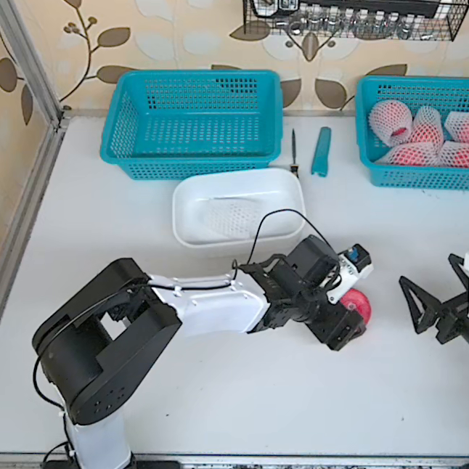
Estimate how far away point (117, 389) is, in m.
0.472
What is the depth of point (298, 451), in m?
0.792
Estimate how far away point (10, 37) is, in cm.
108.1
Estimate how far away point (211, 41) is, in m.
1.111
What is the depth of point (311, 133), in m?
1.205
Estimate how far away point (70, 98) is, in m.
1.247
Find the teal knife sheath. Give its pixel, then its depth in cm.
(321, 156), 115.6 cm
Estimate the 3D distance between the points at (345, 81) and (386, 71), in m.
0.092
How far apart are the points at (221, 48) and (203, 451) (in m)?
0.754
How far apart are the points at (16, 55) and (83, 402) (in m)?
0.875
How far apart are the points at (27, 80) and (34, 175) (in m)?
0.207
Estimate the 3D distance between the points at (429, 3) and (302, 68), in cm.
38.6
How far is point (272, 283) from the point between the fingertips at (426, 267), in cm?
25.6
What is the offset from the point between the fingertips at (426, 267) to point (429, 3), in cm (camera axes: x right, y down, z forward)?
1.5, -40.7, 3.7
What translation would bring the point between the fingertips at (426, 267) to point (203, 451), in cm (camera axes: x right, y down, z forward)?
-33.3, 27.1, -1.1
